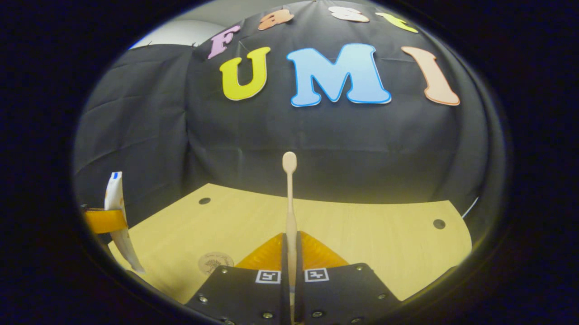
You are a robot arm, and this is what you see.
Report the depth value at the round coaster @ <215, 261>. Report lengths in metres. No need to be exact. Return JSON.
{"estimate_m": 0.23}
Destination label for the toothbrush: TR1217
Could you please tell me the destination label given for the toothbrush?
TR1217
how about the table @ <385, 239>, is it farther than 0.5 m from the camera
Return JSON.
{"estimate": false}
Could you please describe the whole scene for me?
A fisheye view shows a dark gripper with orange parts and a toothbrush standing upright between its jaws, in front of a light wood-coloured surface. Behind it is a black cloth backdrop with large colourful letters. At the left, a white item with a blue marking stands beside an orange band.
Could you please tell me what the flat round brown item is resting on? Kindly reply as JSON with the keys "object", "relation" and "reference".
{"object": "flat round brown item", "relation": "on", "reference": "table"}
Looking at this photo, what's the depth of pixel <339, 247>, in metres? No need to be exact. Return JSON.
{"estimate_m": 0.28}
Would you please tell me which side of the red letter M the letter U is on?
Left, but the M is blue.
What's the z-distance of pixel <269, 245> from the camera, in metres? No need to be exact. Return JSON.
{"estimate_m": 0.11}
